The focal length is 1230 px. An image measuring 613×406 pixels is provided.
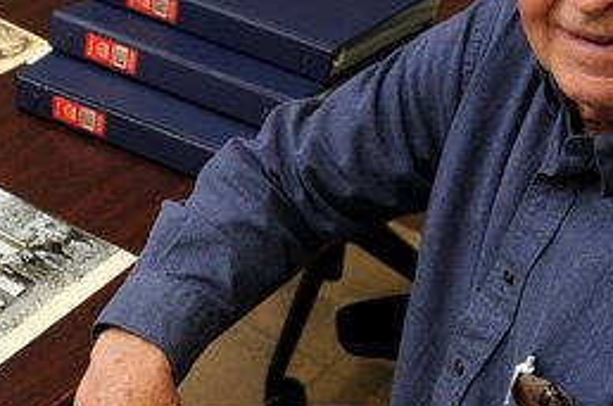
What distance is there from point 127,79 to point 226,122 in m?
0.14

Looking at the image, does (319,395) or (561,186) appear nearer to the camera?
(561,186)

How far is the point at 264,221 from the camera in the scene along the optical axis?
126cm

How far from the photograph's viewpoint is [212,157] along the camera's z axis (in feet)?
4.38

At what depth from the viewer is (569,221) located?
107cm

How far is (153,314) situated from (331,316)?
129 centimetres

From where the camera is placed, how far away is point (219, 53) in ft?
4.68

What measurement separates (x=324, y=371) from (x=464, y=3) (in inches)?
33.5

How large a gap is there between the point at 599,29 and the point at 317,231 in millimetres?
425

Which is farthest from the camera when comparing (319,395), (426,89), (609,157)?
(319,395)

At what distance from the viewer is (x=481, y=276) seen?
1163 mm

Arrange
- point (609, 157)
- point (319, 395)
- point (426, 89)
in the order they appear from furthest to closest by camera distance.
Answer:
point (319, 395) → point (426, 89) → point (609, 157)

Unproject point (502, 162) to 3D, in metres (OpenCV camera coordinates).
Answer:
(0.18, -0.04, 1.16)

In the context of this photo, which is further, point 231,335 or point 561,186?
point 231,335

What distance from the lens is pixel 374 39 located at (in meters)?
1.46

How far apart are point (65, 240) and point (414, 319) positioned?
14.3 inches

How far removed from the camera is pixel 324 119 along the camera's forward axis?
4.19 ft

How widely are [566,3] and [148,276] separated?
18.2 inches

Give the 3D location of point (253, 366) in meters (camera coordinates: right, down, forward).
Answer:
(-0.10, 0.30, 2.27)

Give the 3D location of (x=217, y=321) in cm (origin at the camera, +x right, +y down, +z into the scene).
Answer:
(-9, 12, 122)

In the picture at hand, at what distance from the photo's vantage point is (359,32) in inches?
56.0

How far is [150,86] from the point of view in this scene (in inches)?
56.3

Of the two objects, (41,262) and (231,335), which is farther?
(231,335)
